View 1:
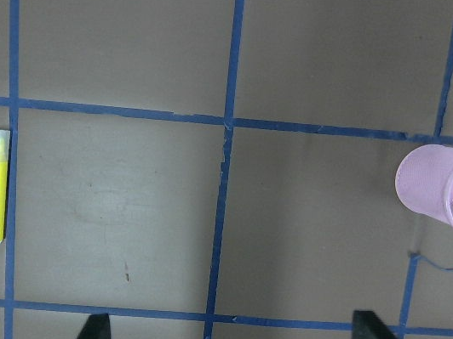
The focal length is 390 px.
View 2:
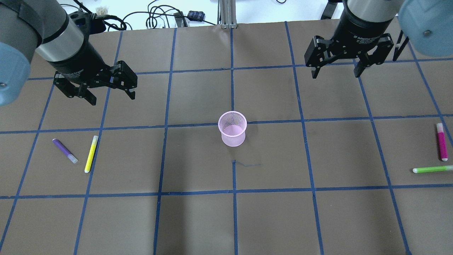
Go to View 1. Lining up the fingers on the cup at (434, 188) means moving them 218 mm to the right and 25 mm up.
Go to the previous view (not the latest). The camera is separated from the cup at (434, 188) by 383 mm.
